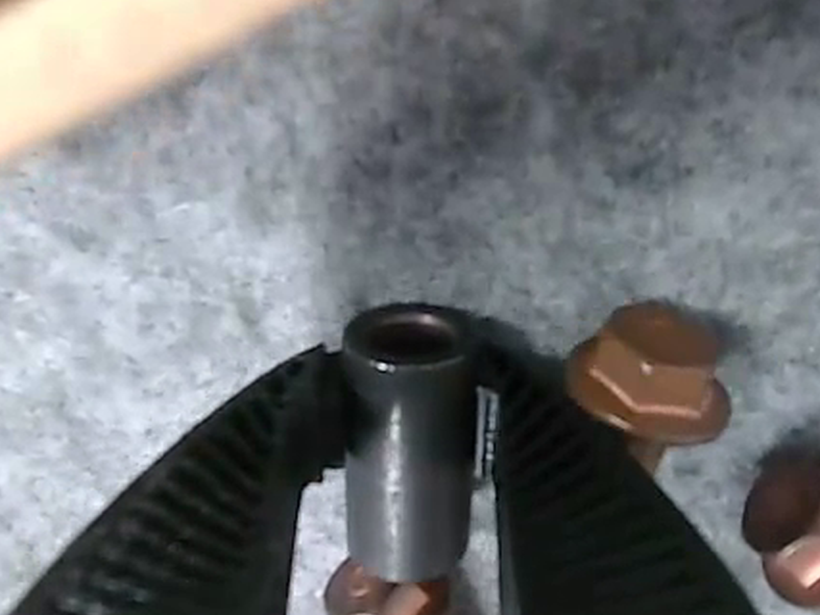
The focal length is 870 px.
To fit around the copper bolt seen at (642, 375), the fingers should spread 0.018 m.
